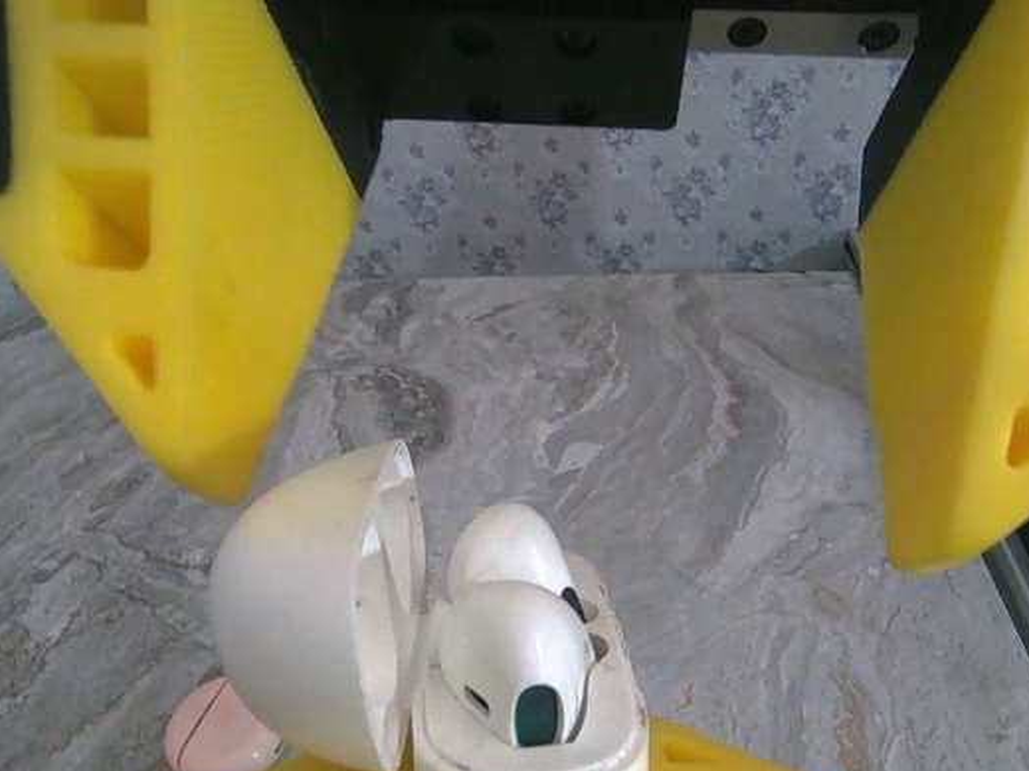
Query: How big is the lid along its longest side?
Result: 2.5 cm
Query: Length of the straight line joining the small round pink disc at (220, 746) and the lid at (317, 578)?
Result: 28.7 cm
Query: Tell me the width of the lid in the real world.
Result: 1.8 cm
Query: ok so the lid and the small round pink disc, which one is further away from the camera in this shot
Result: The small round pink disc
